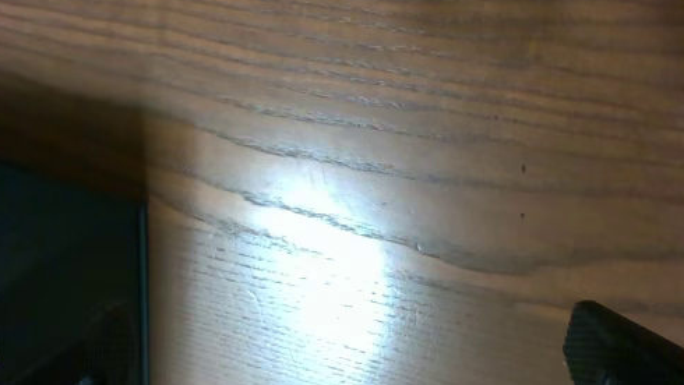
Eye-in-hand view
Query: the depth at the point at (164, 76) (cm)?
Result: 19.5 centimetres
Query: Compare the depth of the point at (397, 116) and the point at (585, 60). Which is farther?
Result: the point at (397, 116)
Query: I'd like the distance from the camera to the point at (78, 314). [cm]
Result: 19.5 centimetres
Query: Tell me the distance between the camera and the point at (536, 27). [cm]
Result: 15.1 centimetres
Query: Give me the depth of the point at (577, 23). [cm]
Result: 14.8 centimetres
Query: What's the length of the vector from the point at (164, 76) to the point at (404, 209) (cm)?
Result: 11.8 centimetres
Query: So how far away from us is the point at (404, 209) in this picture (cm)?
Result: 19.0 centimetres
